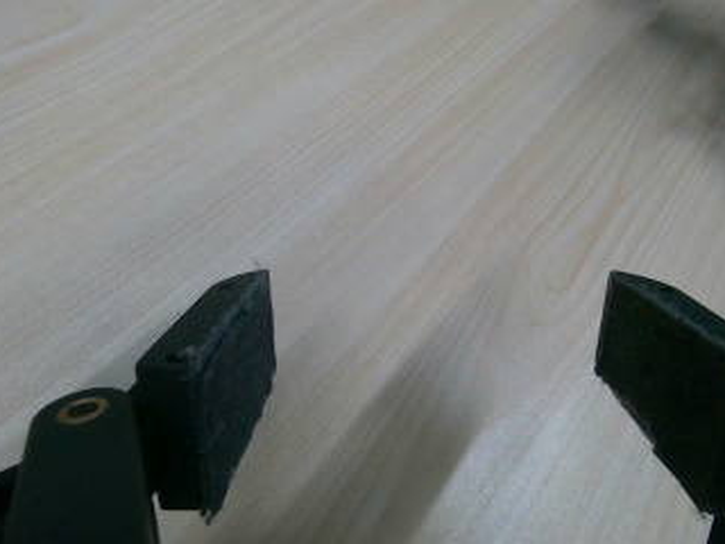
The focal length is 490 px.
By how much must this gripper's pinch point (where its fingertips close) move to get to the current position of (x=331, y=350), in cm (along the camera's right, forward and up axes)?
(-2.5, 1.3, -1.2)

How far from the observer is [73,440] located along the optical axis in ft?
0.199

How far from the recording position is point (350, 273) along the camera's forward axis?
13.6cm

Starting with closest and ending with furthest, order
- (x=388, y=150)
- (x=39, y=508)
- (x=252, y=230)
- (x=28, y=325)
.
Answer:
1. (x=39, y=508)
2. (x=28, y=325)
3. (x=252, y=230)
4. (x=388, y=150)

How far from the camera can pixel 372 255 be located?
140 millimetres

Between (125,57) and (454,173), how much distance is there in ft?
0.346

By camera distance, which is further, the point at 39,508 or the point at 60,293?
the point at 60,293

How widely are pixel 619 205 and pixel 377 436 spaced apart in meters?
0.125

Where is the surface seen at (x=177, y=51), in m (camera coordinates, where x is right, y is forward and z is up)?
(-0.057, 0.156, 0.068)

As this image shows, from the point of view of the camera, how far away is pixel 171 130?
14.2 cm

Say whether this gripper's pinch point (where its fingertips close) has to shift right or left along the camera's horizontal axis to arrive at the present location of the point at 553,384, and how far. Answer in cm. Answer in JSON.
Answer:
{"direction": "right", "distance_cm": 3.7}

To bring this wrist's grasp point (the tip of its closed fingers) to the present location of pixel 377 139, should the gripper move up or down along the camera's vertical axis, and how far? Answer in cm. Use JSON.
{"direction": "up", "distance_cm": 5.1}

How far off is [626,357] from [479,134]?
0.107m

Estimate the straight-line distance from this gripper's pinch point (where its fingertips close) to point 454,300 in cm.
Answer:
2.9

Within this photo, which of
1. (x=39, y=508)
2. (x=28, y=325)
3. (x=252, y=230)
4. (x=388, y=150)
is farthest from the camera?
(x=388, y=150)

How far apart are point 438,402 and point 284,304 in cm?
4.7

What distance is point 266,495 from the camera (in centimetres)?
10.8

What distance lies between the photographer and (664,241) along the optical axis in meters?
0.173

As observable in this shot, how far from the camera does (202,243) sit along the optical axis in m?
0.130

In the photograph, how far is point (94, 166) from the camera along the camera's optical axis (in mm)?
132

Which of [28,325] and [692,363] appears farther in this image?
[28,325]

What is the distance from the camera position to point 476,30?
0.653 ft

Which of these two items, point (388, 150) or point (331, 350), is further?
point (388, 150)

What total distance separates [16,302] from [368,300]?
8.1cm

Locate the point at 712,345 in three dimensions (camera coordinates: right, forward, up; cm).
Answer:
(5.0, 6.7, -1.1)

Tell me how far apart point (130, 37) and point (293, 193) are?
0.071m

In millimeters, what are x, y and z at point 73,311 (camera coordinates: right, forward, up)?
(-65, 115, -9)
